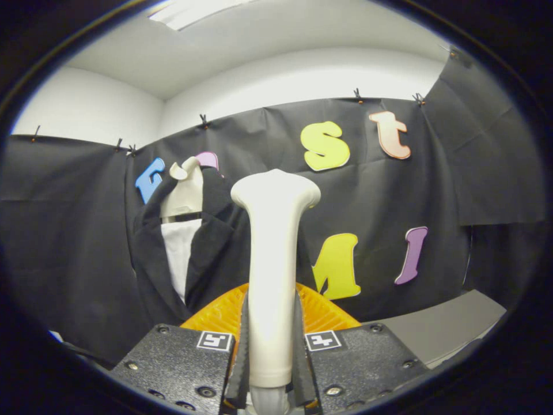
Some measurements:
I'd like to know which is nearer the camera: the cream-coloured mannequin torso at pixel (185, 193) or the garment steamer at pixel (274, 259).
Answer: Should be the garment steamer.
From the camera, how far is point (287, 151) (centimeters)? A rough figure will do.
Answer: Somewhere near 75 cm.
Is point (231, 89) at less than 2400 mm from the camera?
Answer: Yes.
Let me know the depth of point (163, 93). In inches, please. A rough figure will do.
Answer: Depth: 53 in.
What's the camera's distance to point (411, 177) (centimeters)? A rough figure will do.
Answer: I'd say 62 cm.
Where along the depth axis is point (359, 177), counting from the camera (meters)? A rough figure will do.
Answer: 0.68 m.
